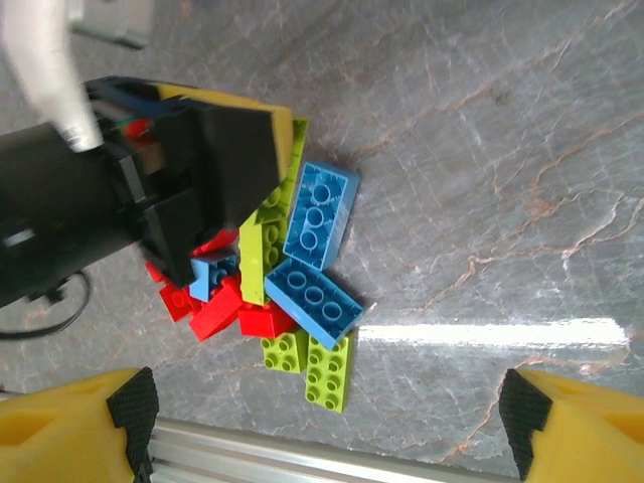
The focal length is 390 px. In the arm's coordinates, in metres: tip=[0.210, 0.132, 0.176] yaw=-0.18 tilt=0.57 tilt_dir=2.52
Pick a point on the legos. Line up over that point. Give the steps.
Legos: at (320, 219)
Going straight down, the gripper lands at: (467, 245)
Error right in the picture ≈ -0.088 m
Error up in the picture ≈ 0.010 m
Picture right, in the arm's axes = (cos(yaw), sin(yaw)) = (cos(-0.18), sin(-0.18)) = (0.984, -0.179)
Picture up, in the arm's axes = (-sin(yaw), cos(yaw)) = (0.179, 0.984)
Move = error right × picture right + error up × picture up = -0.088 × (0.984, -0.179) + 0.010 × (0.179, 0.984) = (-0.085, 0.026) m
Target = tip + move = (0.210, 0.132) + (-0.085, 0.026) = (0.125, 0.158) m
Distance to move = √((-0.085)² + 0.026²) = 0.089 m
Lined up to begin with (within 0.02 m)? 0.089 ≥ 0.02, so no
